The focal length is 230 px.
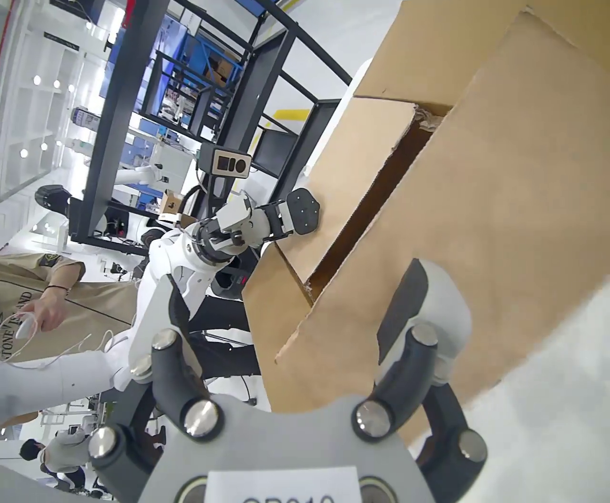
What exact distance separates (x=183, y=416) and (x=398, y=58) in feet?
1.144

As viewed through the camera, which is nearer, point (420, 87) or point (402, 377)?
point (402, 377)

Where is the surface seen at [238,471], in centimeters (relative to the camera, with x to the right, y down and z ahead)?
(-1.6, 5.8, 5.7)

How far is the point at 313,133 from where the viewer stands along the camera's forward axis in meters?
1.038

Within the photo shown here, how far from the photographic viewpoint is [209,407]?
6.2 centimetres

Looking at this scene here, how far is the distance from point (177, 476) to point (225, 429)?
0.053 ft

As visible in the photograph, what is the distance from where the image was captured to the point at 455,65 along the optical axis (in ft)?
0.628

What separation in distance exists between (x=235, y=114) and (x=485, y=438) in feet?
3.275

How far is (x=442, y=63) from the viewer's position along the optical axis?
7.96 inches

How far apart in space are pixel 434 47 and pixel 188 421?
1.085 feet

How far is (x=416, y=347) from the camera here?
0.211 ft

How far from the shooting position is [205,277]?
369 mm

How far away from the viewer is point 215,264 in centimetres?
34.5

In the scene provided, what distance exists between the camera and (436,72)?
20.6 cm

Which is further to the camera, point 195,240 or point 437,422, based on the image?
point 195,240

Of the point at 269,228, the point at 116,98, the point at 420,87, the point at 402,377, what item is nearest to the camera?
the point at 402,377

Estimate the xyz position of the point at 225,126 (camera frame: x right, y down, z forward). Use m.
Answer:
(-0.271, -0.447, 0.845)

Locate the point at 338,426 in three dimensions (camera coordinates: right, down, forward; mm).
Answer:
(10, 47, 60)

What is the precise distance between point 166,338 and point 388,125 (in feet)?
0.873

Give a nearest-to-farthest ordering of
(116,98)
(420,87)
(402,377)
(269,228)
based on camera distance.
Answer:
(402,377) → (420,87) → (269,228) → (116,98)

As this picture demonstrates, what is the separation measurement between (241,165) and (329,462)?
32.4cm

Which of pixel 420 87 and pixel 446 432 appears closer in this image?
pixel 446 432

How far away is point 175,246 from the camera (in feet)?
1.081
